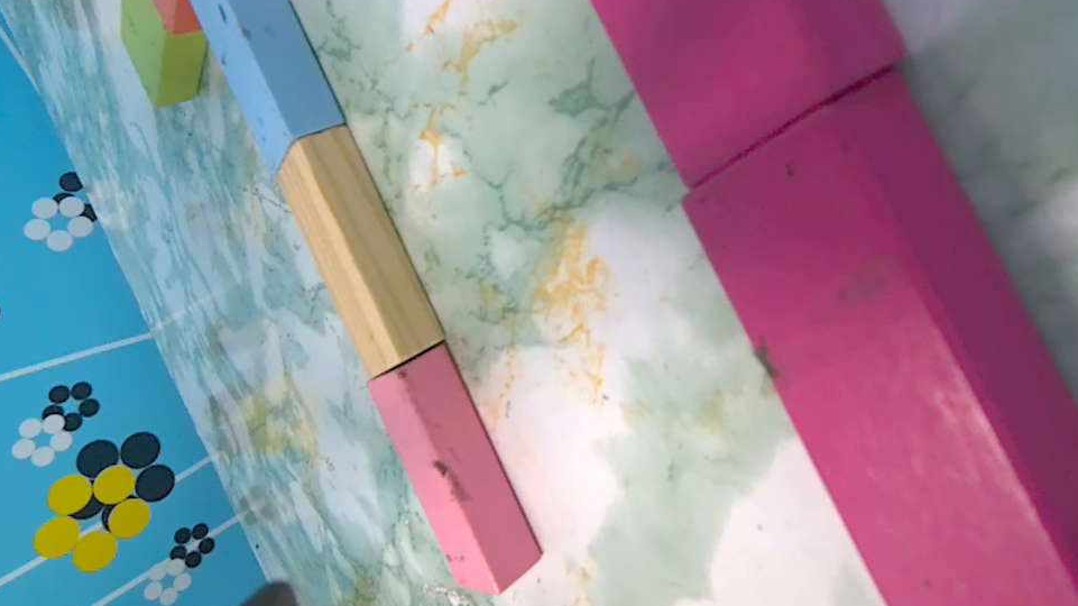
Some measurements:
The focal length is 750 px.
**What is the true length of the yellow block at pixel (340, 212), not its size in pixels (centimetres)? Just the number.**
5.9

